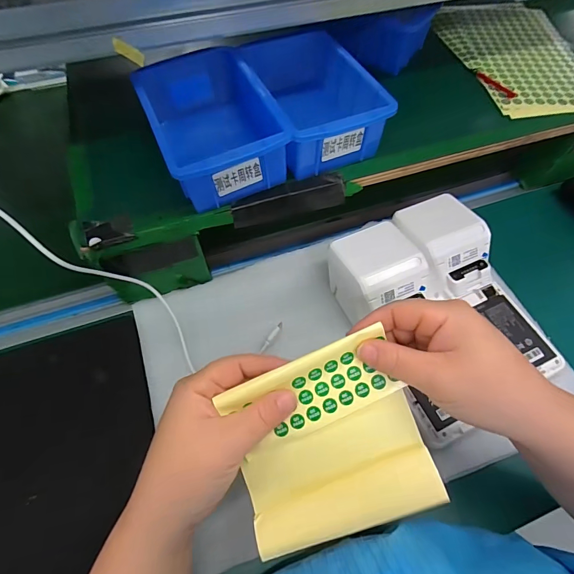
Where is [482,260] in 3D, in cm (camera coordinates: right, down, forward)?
(19.6, -2.6, 36.5)

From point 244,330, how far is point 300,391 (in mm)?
138

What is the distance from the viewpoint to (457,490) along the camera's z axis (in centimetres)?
30.8

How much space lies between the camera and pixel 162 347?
0.353 meters

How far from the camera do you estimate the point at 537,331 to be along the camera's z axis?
355 millimetres

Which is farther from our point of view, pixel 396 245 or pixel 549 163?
pixel 549 163

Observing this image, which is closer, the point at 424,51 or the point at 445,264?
the point at 445,264

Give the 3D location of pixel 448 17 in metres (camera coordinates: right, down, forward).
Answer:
(0.213, -0.357, 0.483)

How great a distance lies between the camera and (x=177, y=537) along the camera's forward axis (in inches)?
8.43

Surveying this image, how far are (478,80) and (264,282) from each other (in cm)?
33.0

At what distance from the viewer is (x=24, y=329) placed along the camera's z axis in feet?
1.201

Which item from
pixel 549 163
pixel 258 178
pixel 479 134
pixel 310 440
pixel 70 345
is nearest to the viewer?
pixel 310 440

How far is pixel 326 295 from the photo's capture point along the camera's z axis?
0.380 meters

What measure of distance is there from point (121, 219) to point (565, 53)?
1.786 feet

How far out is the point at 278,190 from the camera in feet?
1.063

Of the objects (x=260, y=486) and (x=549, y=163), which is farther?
(x=549, y=163)

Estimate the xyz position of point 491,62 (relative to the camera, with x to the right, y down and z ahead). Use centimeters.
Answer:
(24.2, -26.5, 43.0)

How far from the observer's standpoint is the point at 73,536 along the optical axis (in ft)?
0.929

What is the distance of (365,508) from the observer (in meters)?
0.224

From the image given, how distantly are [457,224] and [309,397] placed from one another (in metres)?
0.238

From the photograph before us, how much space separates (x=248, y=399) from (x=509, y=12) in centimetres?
60.7

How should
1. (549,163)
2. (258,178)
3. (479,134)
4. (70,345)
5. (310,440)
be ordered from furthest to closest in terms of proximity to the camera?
(549,163) → (479,134) → (70,345) → (258,178) → (310,440)

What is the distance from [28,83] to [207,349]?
1.799ft
